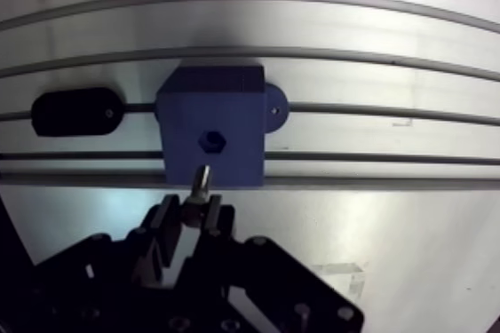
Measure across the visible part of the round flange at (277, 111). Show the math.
Physical size ≈ 3.8 cm
Opposite edges: (277, 86), (278, 128)
Size in pixels = sqrt((278 - 277)^2 + (128 - 86)^2) = 42 px
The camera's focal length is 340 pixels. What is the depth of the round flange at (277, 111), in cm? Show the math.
Distance from the camera = focal length * physical size / size in pixels = 340 * 3.8 / 42 = 30.8 cm
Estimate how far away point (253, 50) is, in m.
0.28
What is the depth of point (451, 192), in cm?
33.3
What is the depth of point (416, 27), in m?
0.25
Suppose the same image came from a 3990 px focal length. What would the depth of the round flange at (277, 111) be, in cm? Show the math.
Distance from the camera = focal length * physical size / size in pixels = 3990 * 3.8 / 42 = 361.0 cm
